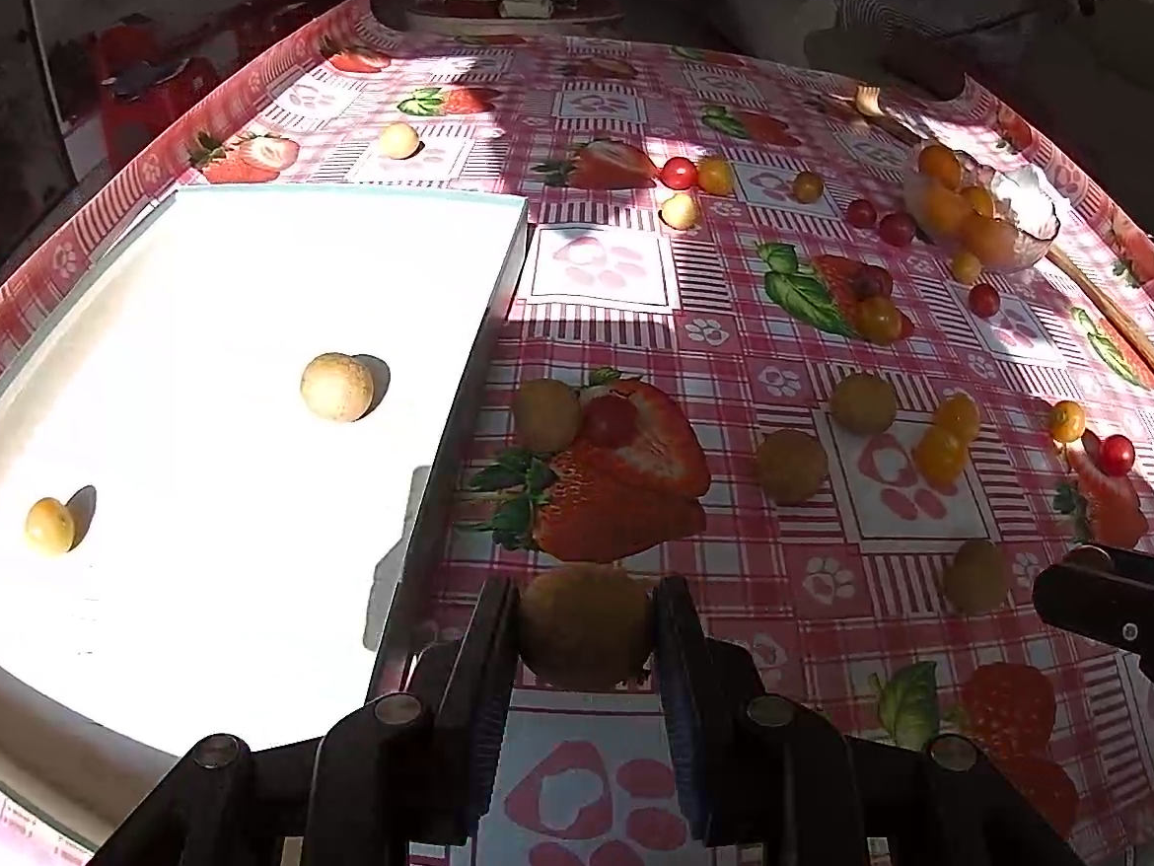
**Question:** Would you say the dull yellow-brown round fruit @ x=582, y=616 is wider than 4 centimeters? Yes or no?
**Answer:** no

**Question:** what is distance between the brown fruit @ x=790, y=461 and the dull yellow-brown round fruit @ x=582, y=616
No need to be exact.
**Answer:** 12 centimeters

